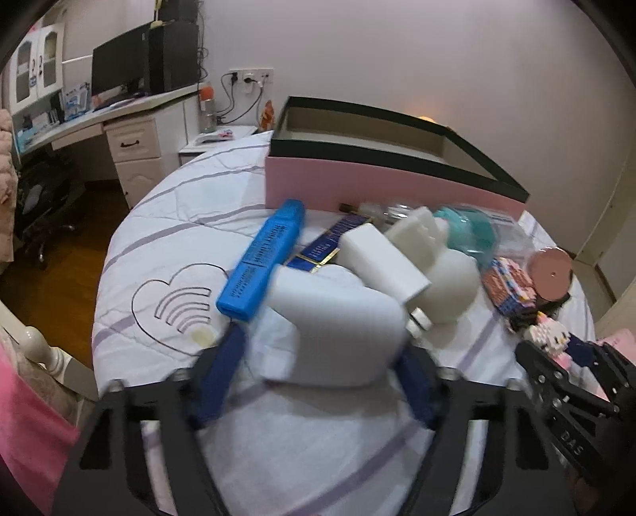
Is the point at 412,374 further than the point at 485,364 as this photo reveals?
No

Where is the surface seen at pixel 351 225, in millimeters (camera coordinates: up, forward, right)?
(25, 165, 27)

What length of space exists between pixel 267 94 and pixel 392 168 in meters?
1.25

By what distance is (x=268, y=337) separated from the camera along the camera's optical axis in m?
0.12

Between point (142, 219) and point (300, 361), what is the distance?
0.574 ft

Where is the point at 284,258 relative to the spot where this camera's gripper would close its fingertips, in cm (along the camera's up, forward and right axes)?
(3.7, 1.8, -1.6)

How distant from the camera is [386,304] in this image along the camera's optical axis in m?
0.09

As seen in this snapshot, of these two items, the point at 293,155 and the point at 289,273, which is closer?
the point at 289,273

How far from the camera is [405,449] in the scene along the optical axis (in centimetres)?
8.1

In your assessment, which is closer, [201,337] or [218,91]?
[201,337]

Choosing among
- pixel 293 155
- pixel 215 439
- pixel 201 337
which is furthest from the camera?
pixel 293 155

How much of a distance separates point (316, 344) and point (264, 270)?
6.1 cm

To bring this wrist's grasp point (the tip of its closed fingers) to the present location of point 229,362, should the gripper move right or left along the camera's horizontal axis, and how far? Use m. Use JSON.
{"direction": "left", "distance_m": 0.033}

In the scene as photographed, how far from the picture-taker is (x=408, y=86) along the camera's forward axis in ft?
3.22

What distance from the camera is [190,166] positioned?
239 millimetres

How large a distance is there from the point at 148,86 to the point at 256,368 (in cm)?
127.4

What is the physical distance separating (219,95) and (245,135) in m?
0.35

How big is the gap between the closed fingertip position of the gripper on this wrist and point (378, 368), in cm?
4.8

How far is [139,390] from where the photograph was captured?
2.33 inches

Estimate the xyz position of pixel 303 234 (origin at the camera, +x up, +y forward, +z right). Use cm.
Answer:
(1.9, 17.5, -0.6)

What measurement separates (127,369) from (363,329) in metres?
0.12

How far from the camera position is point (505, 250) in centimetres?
16.1

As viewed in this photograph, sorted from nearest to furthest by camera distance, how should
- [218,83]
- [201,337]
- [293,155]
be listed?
[201,337]
[293,155]
[218,83]

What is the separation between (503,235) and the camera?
168mm

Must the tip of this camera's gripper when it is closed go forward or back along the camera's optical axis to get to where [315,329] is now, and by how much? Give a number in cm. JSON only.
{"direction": "back", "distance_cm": 4.9}

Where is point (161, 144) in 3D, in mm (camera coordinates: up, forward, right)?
(486, 793, -624)

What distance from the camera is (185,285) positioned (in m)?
0.13
